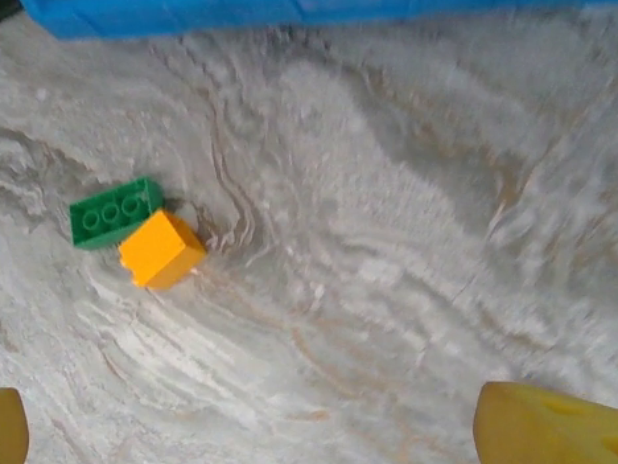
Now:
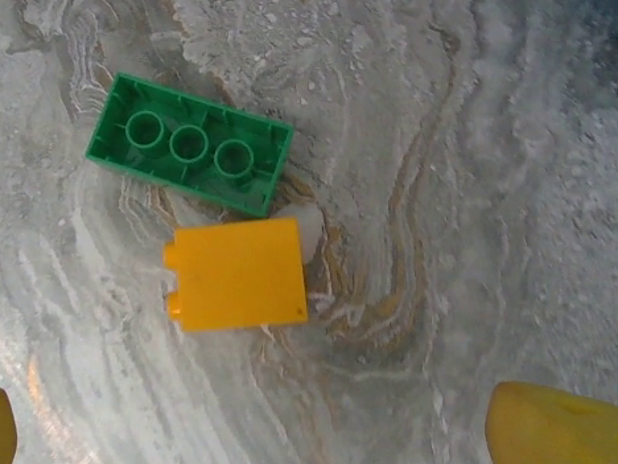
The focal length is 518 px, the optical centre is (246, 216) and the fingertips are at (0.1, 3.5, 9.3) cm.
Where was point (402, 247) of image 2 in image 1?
[233, 193]
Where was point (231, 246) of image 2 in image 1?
[142, 236]
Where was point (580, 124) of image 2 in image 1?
[279, 85]
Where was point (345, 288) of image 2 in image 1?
[219, 229]
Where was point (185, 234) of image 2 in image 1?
[123, 246]
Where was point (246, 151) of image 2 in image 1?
[133, 198]
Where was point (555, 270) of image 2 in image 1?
[306, 154]
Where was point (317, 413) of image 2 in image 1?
[239, 293]
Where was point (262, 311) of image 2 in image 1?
[166, 255]
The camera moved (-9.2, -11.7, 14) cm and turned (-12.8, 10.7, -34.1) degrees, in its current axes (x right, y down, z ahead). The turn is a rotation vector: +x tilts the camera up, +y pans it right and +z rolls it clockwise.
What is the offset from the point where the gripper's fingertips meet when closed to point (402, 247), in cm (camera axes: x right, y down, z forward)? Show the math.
In image 1: (233, 193)
Lens distortion: small
Without the rotation = (233, 193) rotated by (12.8, -10.7, 34.1) degrees = (189, 46)
Disparity in x = 189 - 402 = -213 px
Pixels from centre = 189 - 246 = -57 px
Depth = (focal length · move right - pixels from centre · move ahead) / disparity = (518 · (-9.2) - (-57) · 14) / (-213) = (-4765.6 - (-798)) / (-213) = -3967.6 / (-213) = 18.6 cm
Right of the camera = (x - centre x) · depth / focal length = (402 - 246) · 18.6 / 518 = 5.6 cm
Down from the camera = (y - centre y) · depth / focal length = (247 - 216) · 18.6 / 518 = 1.1 cm
Offset = (right, down, depth) - fingertips = (5.6, 1.1, 18.6) - (0.1, 3.5, 9.3) = (5.5, -2.4, 9.3) cm
Is that point where the fingertips would close? no
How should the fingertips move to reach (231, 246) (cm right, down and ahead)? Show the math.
In image 1: (142, 236)
Lens distortion: small
Without the rotation = (142, 236) rotated by (12.8, -10.7, 34.1) degrees = (80, 26)
Disparity in y = 26 - 246 = -220 px
Pixels from centre = 26 - 216 = -190 px
Depth = (focal length · move down - pixels from centre · move ahead) / disparity = (518 · (-11.7) - (-190) · 14) / (-220) = (-6060.6 - (-2660)) / (-220) = -3400.6 / (-220) = 15.5 cm
Right of the camera = (x - centre x) · depth / focal length = (231 - 246) · 15.5 / 518 = -0.4 cm
Down from the camera = (y - centre y) · depth / focal length = (246 - 216) · 15.5 / 518 = 0.9 cm
Offset = (right, down, depth) - fingertips = (-0.4, 0.9, 15.5) - (0.1, 3.5, 9.3) = (-0.5, -2.6, 6.2) cm
Is that point where the fingertips would close? no
